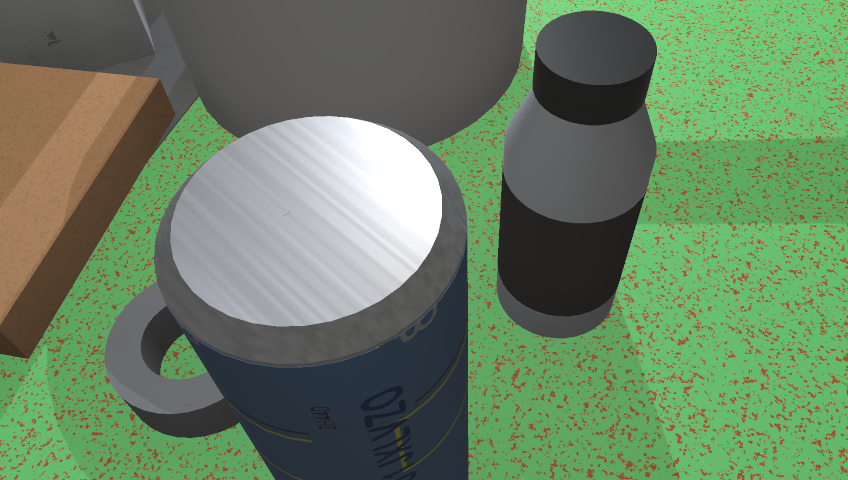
(1) Between the can at (328, 297) and the bottle at (575, 173), how far is it?
Solution: 10.2 centimeters
(2) Between point (521, 190) and point (242, 111), how far is it?
Solution: 14.9 centimeters
(3) Between point (430, 79) and point (533, 309), how far is it?
Solution: 10.3 centimeters
